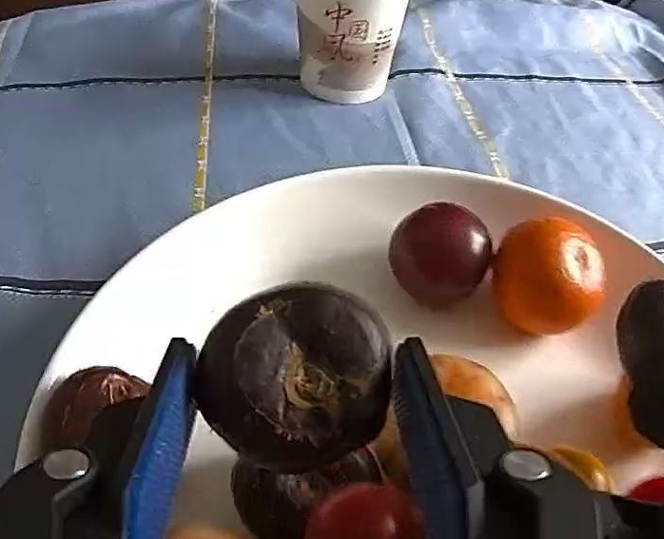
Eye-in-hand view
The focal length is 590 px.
In this image, is point <316, 460> over 4.6 cm away from the camera?
[A] Yes
[B] No
Answer: A
If I'm looking through this camera, how far away is point <471, 14>?
[A] 20.6 cm
[B] 41.7 cm
[C] 5.0 cm
[D] 10.2 cm
Answer: B
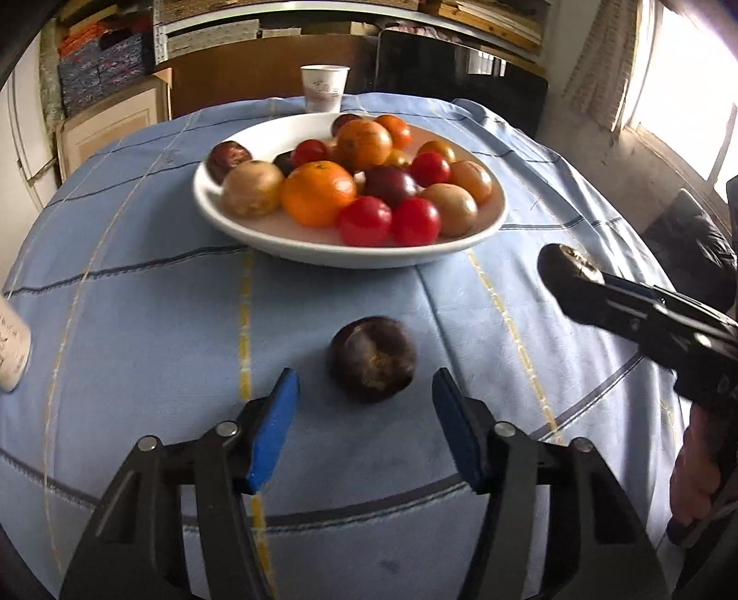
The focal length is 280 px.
In this image, is point <553, 351> over 30 cm away from the camera?
[A] Yes
[B] No
Answer: B
If I'm looking through this camera, how far away is point <270, 343>?
[A] 26.3 cm
[B] 14.2 cm
Answer: B
